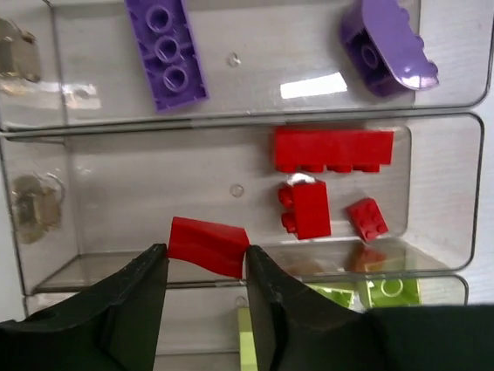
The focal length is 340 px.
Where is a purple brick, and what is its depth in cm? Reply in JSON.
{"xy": [159, 21], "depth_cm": 18.6}
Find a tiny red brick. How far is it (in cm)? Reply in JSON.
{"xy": [367, 218], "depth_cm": 21.8}
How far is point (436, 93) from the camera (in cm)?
20.9
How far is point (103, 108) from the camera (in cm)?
21.7
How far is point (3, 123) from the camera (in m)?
0.165
